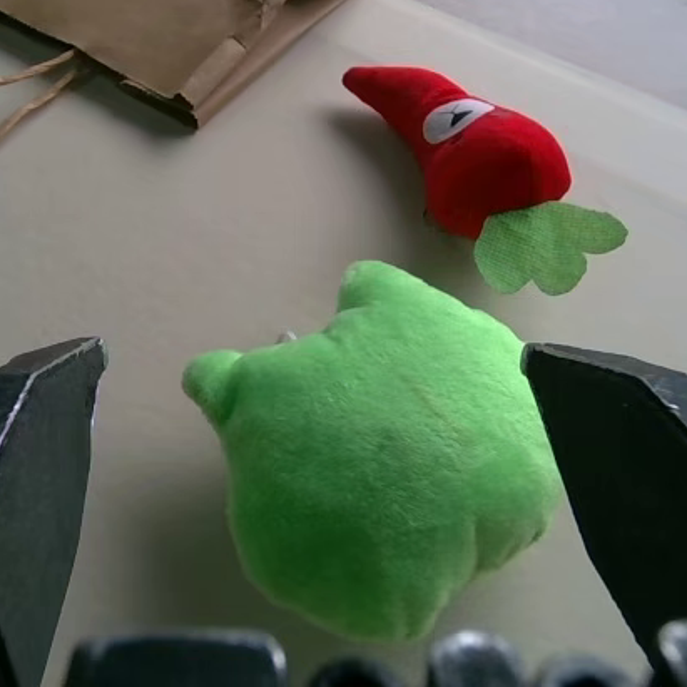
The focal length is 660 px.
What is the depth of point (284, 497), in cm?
13.1
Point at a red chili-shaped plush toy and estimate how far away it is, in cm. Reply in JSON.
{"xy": [495, 167], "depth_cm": 20.0}
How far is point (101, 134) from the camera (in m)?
0.252
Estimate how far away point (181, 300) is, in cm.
21.1
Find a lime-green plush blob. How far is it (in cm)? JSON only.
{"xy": [391, 462], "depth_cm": 13.1}
